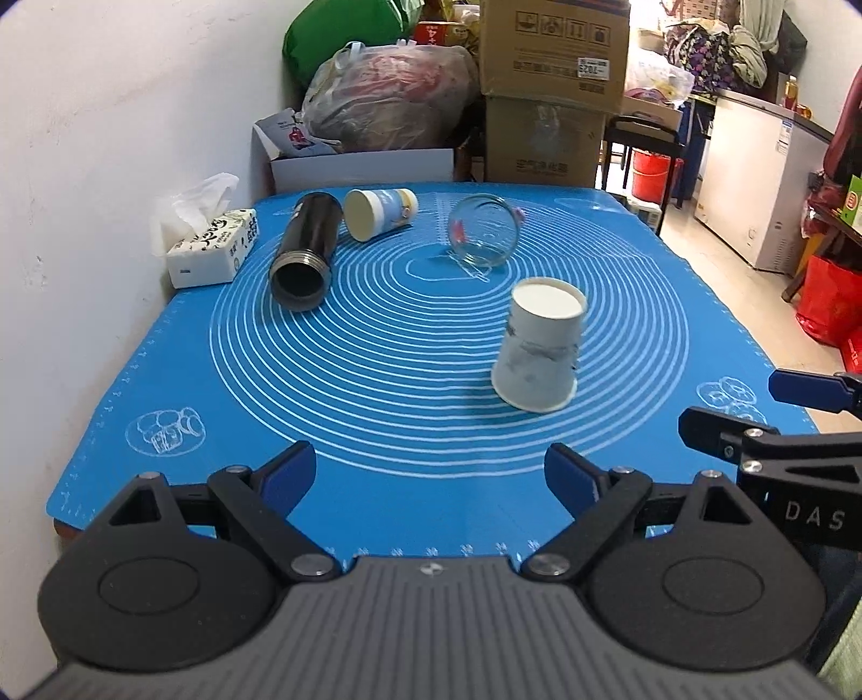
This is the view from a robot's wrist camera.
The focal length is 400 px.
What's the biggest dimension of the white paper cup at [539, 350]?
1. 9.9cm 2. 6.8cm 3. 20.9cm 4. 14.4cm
1.
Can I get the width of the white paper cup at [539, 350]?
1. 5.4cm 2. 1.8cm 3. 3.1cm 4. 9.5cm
1.
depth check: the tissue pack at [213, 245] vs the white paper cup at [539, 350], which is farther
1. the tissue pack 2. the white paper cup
1.
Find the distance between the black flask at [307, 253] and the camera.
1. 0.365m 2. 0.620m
1.
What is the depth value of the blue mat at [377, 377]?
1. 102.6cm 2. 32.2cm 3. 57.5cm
2.
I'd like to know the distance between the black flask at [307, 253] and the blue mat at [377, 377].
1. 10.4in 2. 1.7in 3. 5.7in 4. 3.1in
3.
